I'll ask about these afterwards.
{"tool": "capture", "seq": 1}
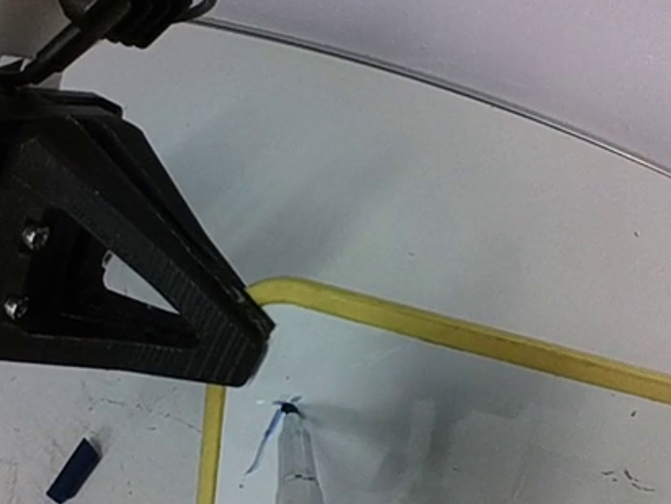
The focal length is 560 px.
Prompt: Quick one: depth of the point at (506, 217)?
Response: 431mm

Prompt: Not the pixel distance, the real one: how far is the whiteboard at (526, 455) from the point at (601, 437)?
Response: 19mm

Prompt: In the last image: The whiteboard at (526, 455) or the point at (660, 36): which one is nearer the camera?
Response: the whiteboard at (526, 455)

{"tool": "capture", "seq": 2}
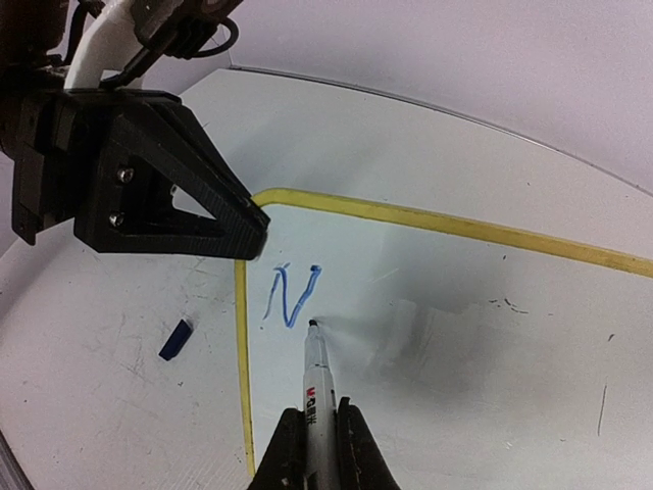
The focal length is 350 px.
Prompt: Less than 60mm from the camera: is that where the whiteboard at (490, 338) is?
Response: no

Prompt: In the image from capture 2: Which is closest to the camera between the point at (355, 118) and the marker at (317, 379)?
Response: the marker at (317, 379)

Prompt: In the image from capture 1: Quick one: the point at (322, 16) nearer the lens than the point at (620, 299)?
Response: no

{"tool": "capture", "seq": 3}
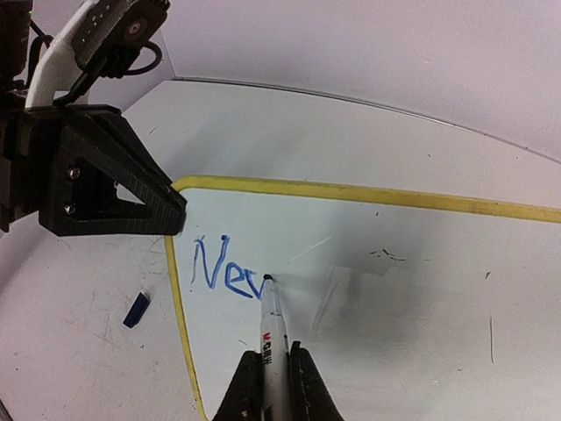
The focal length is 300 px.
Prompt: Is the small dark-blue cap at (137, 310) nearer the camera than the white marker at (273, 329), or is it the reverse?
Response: the white marker

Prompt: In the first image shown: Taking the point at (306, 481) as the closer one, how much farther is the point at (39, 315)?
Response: 25mm

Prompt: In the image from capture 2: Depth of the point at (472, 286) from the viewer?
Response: 117mm

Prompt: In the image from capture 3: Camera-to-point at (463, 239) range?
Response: 110mm

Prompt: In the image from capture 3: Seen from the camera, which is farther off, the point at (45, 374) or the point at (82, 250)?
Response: the point at (82, 250)

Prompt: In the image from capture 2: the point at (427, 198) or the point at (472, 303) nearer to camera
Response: the point at (472, 303)

